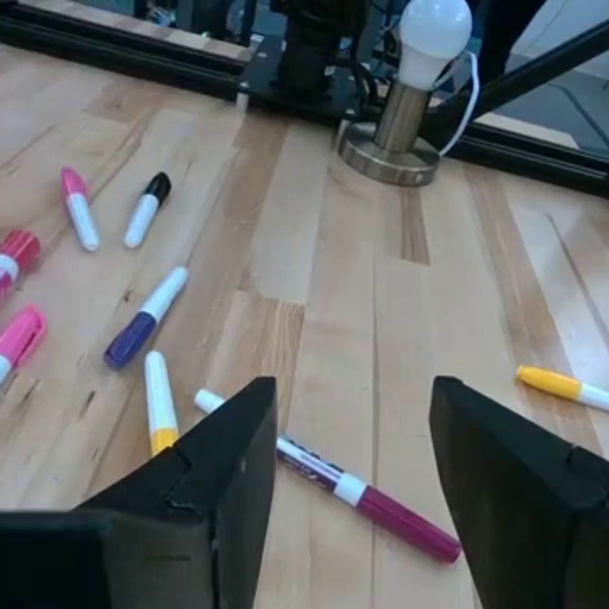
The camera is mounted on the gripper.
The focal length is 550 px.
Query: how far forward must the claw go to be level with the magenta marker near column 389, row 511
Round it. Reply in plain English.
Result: The forward offset of the magenta marker near column 389, row 511 from the gripper's fingertips along the gripper's pointing direction is 4 in.
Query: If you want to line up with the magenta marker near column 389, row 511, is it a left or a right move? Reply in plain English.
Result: Relative to the end effector, the magenta marker near column 389, row 511 falls on the right.
